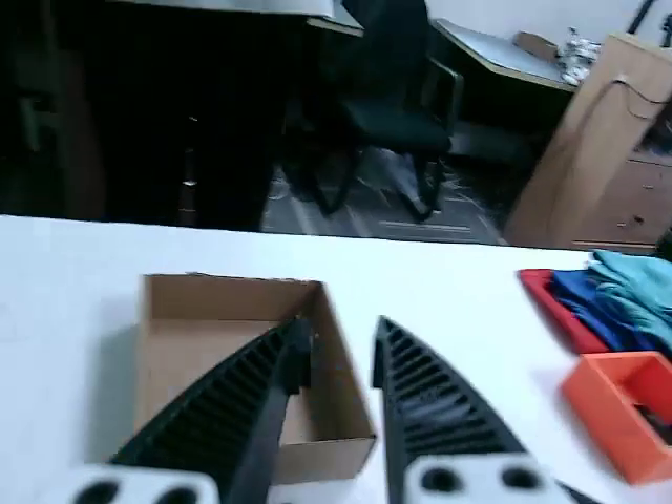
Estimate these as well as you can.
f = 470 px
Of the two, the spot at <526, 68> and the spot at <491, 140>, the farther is the spot at <491, 140>.
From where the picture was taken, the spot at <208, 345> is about 39 centimetres away.
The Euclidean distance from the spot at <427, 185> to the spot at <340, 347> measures 174 centimetres.
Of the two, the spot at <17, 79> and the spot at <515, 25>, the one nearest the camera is the spot at <17, 79>.
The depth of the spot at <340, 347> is 37 centimetres.
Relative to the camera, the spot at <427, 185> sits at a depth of 202 centimetres.
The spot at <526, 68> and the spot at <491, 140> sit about 60 centimetres from each other.
